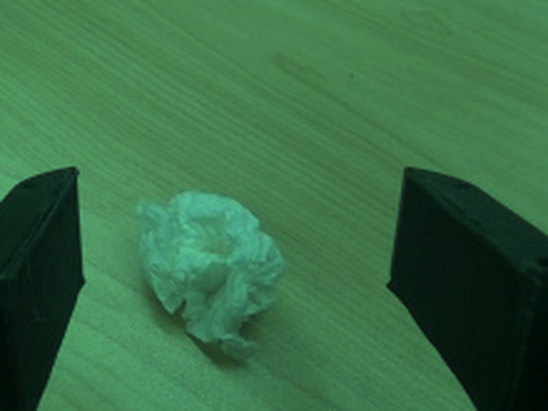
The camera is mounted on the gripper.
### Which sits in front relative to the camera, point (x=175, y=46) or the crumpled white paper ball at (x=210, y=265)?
The crumpled white paper ball at (x=210, y=265).

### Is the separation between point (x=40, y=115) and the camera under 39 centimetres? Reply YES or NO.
YES.

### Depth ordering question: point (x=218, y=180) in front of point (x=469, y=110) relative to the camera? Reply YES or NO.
YES.

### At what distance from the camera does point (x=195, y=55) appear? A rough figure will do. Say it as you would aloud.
Twenty centimetres.

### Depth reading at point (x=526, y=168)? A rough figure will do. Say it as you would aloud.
Twenty centimetres.

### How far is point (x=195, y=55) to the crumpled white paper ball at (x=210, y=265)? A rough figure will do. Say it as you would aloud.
Ten centimetres.

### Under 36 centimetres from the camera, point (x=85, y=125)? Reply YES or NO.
YES.

